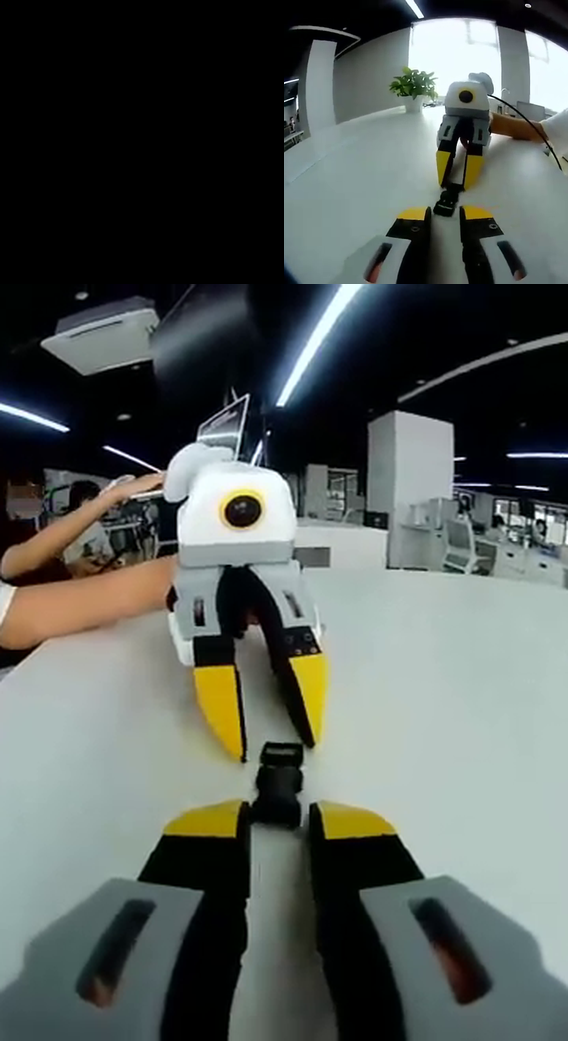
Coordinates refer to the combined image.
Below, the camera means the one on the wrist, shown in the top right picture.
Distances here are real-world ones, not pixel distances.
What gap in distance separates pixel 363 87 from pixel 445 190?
3.023m

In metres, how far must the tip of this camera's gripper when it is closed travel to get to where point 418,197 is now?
0.038

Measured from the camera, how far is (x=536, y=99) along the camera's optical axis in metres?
1.519

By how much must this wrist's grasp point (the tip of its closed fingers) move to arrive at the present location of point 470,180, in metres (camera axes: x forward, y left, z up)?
(0.027, -0.044, 0.008)

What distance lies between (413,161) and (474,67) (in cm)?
224.0

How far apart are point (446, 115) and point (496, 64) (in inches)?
89.34

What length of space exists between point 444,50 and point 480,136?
236.6 centimetres

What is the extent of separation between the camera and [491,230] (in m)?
0.055

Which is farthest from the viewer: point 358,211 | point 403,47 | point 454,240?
point 403,47

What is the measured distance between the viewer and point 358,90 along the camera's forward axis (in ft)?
8.208

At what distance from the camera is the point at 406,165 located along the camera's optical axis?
0.224m

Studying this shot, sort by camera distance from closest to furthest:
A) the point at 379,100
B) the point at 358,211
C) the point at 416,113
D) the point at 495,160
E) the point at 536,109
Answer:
the point at 358,211
the point at 495,160
the point at 416,113
the point at 536,109
the point at 379,100

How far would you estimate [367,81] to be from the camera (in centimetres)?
236.7

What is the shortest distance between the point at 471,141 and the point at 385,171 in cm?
15.3

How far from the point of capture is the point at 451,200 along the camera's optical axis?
12.8cm

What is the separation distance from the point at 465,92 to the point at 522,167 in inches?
6.85

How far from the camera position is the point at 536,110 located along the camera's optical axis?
3.665 feet

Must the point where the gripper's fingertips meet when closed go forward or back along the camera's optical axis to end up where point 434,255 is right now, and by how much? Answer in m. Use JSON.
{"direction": "back", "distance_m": 0.046}

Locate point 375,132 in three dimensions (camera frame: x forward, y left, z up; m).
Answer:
(0.451, 0.194, 0.036)

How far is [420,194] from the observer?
153mm

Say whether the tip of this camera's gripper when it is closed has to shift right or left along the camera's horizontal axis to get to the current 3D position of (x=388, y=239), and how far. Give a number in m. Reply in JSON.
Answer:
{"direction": "left", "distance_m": 0.036}

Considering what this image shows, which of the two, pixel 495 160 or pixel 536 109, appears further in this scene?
pixel 536 109

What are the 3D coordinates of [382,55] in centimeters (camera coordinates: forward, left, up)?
(207.9, 96.1, 181.1)

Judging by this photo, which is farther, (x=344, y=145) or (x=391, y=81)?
(x=391, y=81)

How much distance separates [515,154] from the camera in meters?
0.229

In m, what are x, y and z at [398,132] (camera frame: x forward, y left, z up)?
(0.431, 0.097, 0.034)

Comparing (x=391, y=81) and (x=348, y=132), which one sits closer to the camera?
(x=348, y=132)
